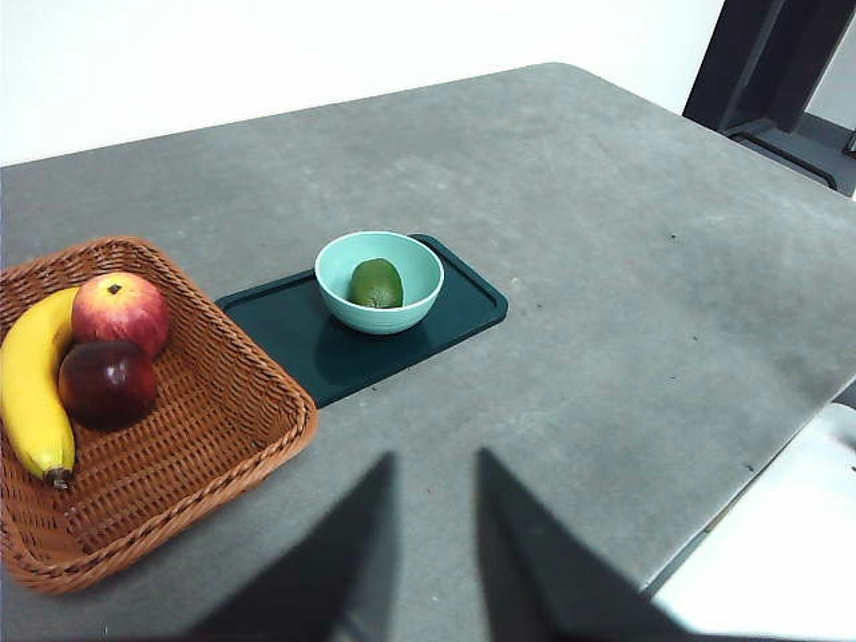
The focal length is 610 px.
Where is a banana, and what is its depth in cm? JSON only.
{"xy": [30, 393], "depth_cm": 42.1}
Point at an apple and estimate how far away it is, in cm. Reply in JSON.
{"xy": [122, 312], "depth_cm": 45.9}
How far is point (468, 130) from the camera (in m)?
0.937
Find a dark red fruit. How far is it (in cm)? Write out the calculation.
Location: (109, 383)
Edge pixels: (107, 341), (107, 430)
Apparent span = 430 − 341 = 89 px
Real span ≈ 6.6 cm
Distance = focal length × real span / apparent span = 610 × 6.6 / 89 = 45.2 cm
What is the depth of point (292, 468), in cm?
46.3
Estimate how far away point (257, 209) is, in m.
0.709
